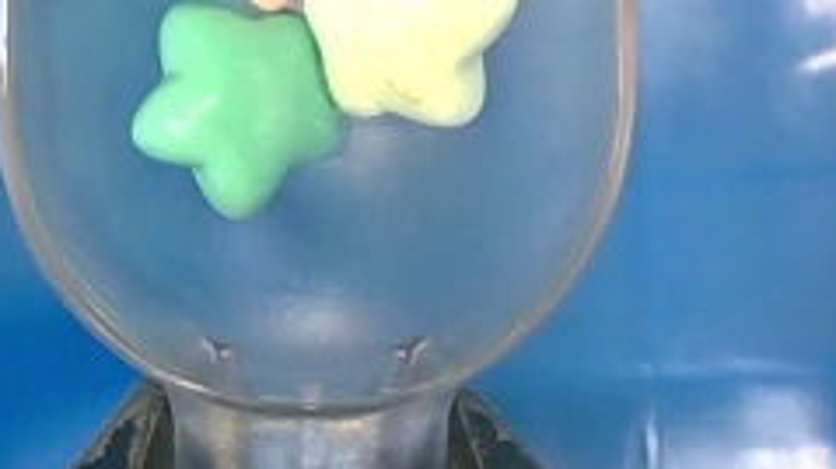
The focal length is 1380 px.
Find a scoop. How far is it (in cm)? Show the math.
Pixel: (309, 330)
Edges: (22, 224), (599, 224)
Size in the image = 599 - 22 = 577 px
Physical size ≈ 5.2 cm
Distance = focal length * physical size / size in the image = 1380 * 5.2 / 577 = 12.4 cm
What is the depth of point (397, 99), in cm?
12.2
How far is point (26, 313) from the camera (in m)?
0.180
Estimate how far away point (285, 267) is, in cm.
12.2
